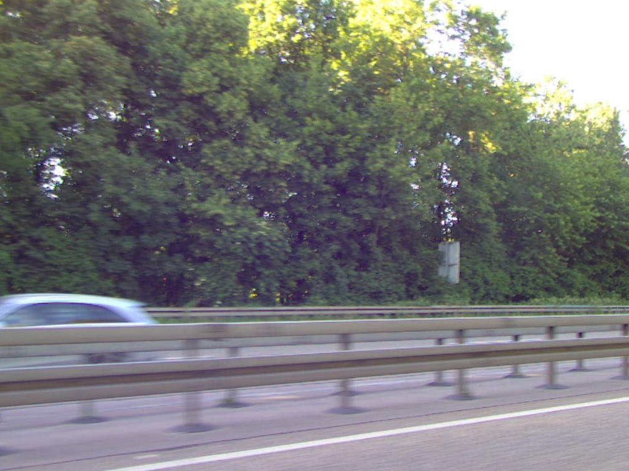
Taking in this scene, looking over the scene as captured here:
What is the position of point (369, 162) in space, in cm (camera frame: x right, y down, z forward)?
(231, -298, 2688)

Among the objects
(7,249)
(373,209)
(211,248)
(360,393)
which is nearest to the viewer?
(360,393)

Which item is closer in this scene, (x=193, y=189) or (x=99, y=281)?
(x=99, y=281)

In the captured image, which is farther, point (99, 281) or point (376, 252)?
point (376, 252)

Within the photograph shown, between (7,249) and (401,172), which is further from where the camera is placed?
(401,172)

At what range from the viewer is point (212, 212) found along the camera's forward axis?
23955 mm

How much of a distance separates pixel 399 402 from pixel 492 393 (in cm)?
141

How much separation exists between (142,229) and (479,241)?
19074 millimetres

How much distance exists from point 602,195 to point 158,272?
26.4m

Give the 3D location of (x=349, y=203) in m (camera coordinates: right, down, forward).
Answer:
(1.54, -1.39, 28.44)

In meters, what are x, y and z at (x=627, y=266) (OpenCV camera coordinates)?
(19.59, 1.97, 40.28)

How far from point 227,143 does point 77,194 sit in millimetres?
6600

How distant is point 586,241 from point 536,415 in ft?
116

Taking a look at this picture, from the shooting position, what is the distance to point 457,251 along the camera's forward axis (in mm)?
33247

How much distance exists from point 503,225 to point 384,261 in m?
11.9

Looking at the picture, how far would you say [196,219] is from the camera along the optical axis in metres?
24.1

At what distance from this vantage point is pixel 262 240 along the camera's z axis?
24.5 metres

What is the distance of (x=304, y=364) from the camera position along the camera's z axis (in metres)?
6.75

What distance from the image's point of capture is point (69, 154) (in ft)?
70.6

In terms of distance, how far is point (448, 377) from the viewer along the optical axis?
10.4m

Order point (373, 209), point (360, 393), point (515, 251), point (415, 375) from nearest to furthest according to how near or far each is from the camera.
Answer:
1. point (360, 393)
2. point (415, 375)
3. point (373, 209)
4. point (515, 251)

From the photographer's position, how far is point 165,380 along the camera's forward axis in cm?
578

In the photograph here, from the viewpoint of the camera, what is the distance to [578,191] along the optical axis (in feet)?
118
